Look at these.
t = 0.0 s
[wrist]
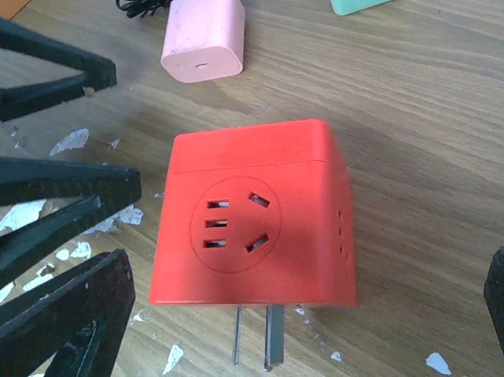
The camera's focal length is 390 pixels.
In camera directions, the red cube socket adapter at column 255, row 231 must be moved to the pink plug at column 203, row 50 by 1.5 inches left, 3.0 inches up and 3.3 inches forward.
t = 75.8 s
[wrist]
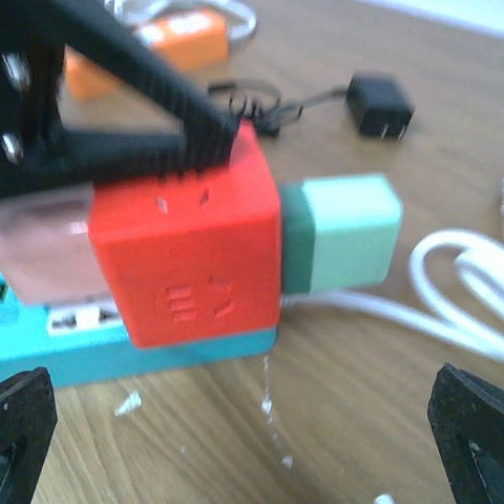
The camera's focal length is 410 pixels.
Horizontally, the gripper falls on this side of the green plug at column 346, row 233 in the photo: left
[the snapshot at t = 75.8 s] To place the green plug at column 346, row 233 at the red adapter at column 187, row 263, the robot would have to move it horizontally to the left in the image.
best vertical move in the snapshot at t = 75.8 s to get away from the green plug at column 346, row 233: down
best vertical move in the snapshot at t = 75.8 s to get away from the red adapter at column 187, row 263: down
